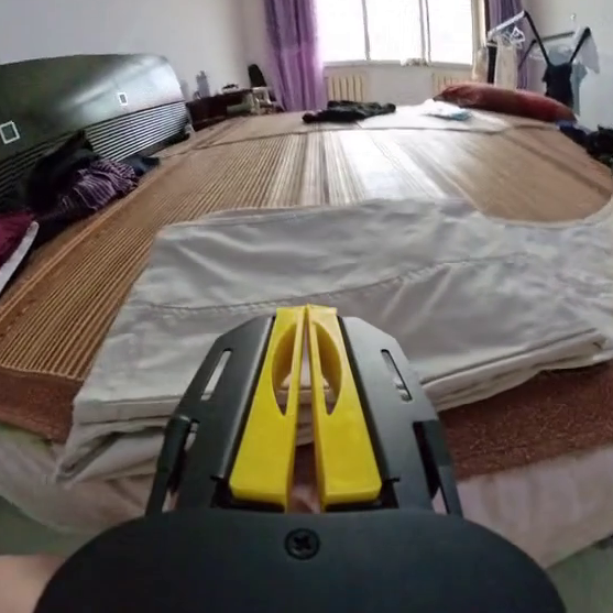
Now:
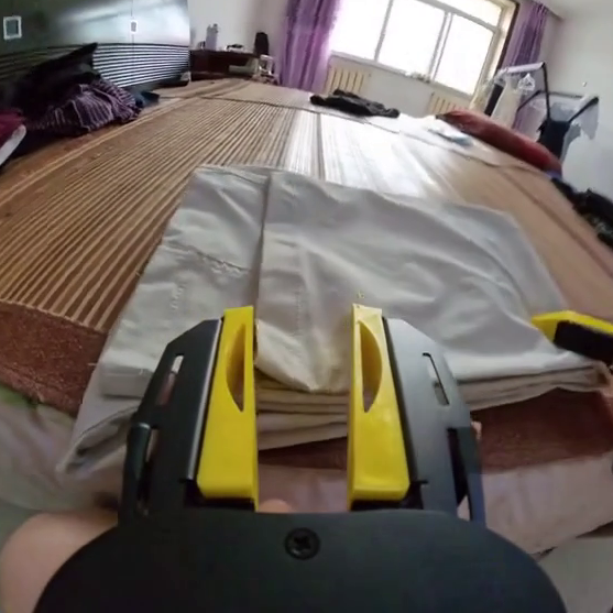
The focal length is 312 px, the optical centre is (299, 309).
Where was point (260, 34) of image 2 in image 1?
[251, 67]
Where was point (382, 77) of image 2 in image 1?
[379, 73]
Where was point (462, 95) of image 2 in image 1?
[462, 67]
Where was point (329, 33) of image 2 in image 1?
[315, 46]
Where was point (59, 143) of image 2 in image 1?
[72, 227]
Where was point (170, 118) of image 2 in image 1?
[165, 179]
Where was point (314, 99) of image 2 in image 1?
[305, 119]
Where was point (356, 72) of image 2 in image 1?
[352, 76]
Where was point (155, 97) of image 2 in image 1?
[155, 160]
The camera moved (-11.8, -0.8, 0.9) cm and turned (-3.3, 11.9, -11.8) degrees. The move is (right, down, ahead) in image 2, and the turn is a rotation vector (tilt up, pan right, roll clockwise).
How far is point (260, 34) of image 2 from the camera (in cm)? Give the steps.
Same point in image 1: (251, 67)
Lens distortion: too large to triangulate
Estimated depth ≈ 328.1 cm
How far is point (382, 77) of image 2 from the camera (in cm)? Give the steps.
Same point in image 1: (379, 73)
Lens distortion: too large to triangulate
Estimated depth ≈ 363.3 cm
